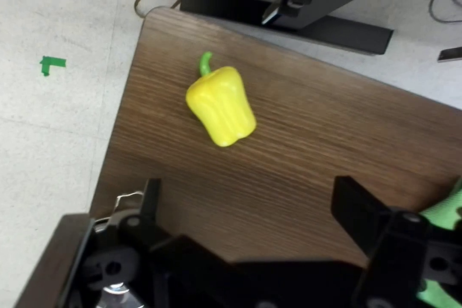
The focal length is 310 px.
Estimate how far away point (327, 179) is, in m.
0.289
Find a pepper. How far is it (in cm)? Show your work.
Location: (221, 105)
Edges: (199, 70), (247, 136)
Apparent size = sqrt((247 - 199)^2 + (136 - 70)^2) = 82 px
Actual size ≈ 6.3 cm
Depth = focal length * actual size / apparent size = 310 * 6.3 / 82 = 23.8 cm
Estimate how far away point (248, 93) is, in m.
0.270
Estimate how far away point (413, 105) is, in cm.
27.4
